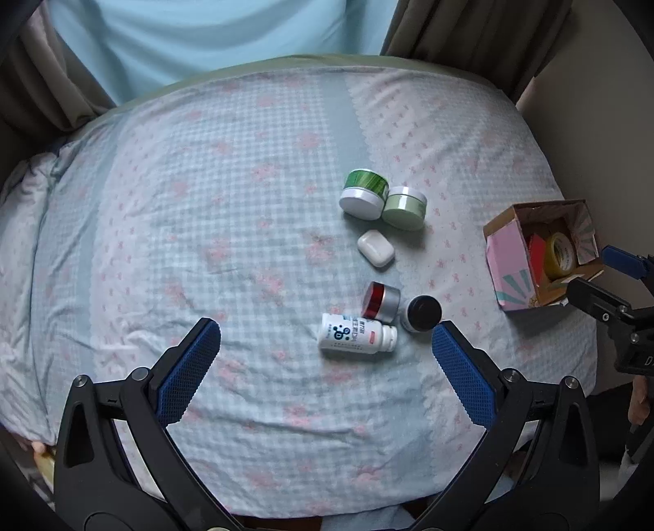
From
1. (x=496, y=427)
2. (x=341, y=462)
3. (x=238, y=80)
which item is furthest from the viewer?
(x=238, y=80)

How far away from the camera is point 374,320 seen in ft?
1.099

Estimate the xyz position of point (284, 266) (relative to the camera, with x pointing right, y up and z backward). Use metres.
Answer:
(-0.065, -0.024, -0.380)

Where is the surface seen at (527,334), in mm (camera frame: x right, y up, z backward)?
(385, -162, -350)

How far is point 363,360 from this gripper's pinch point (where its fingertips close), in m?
0.252

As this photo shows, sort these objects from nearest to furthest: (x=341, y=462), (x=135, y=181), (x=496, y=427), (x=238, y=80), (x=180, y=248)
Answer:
(x=496, y=427), (x=341, y=462), (x=180, y=248), (x=135, y=181), (x=238, y=80)

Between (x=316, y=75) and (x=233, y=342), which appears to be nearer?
(x=233, y=342)

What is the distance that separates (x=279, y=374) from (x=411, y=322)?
20.3cm

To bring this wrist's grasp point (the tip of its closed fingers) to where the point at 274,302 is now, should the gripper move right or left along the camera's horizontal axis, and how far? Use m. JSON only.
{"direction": "left", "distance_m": 0.078}

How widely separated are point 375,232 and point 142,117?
0.666 meters

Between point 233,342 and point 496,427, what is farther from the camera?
point 233,342

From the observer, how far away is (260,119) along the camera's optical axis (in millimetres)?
467

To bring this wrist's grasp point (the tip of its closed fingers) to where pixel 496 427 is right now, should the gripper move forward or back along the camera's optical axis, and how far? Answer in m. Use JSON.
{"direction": "back", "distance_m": 0.086}

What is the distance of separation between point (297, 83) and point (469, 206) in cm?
47.4

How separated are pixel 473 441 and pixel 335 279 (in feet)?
1.278

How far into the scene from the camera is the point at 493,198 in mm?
437

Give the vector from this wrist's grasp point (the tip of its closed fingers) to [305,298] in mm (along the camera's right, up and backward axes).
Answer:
(-31, -36, -237)

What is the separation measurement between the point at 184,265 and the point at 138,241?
0.125 metres

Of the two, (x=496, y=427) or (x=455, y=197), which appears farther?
(x=455, y=197)

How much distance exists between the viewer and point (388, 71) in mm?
527

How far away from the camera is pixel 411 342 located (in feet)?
1.157

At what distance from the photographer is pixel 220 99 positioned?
1.595 ft

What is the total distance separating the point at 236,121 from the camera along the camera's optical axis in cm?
46.4

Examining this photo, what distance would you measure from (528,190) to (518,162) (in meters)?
0.085

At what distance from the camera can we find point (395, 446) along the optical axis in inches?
11.40

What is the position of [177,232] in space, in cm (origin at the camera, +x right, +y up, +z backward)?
(-26.4, 3.2, -38.7)

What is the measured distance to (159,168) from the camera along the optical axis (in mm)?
423
